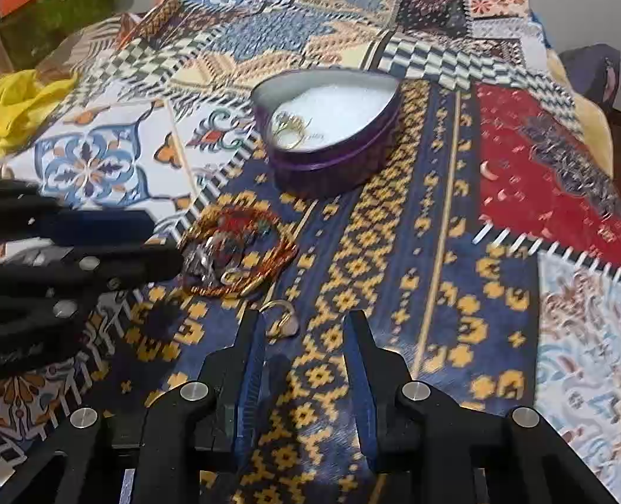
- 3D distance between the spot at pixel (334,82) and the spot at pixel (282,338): 18.2 cm
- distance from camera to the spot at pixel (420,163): 21.1 cm
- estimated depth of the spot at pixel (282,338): 15.5 cm
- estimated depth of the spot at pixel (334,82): 24.0 cm
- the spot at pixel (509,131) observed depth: 22.1 cm
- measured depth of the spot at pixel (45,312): 8.8 cm
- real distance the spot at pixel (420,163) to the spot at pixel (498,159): 5.3 cm
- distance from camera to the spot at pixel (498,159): 20.4 cm
